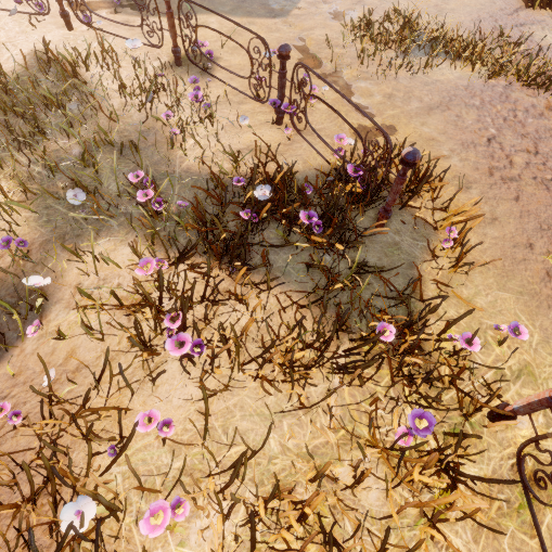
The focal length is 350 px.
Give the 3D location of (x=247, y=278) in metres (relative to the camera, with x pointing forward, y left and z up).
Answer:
(2.74, 0.22, -0.01)

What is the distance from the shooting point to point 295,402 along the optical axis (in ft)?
8.45

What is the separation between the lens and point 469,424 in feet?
8.52

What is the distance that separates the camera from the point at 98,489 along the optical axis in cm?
236

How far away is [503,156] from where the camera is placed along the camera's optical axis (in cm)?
443

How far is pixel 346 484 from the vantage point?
2157mm

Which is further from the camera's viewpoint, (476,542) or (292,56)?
(292,56)

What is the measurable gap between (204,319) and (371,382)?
143 centimetres

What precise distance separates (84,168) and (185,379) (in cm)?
292

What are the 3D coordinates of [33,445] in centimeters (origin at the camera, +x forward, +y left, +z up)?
(256, 169, -117)

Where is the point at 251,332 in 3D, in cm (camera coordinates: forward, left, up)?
(298, 21, -47)

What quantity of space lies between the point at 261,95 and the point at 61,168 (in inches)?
108

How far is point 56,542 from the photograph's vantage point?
6.87 feet

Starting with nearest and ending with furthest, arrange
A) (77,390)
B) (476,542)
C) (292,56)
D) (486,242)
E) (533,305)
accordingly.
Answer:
(476,542) → (77,390) → (533,305) → (486,242) → (292,56)

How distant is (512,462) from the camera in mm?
2445

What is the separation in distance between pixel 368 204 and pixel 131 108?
127 inches

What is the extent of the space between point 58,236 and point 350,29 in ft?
18.0

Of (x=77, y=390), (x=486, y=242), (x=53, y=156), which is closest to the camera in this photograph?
(x=77, y=390)

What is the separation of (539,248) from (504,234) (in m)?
0.36

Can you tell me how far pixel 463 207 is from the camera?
3.38 metres

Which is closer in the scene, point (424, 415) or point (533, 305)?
point (424, 415)

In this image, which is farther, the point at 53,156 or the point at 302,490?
the point at 53,156

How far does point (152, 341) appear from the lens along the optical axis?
118 inches
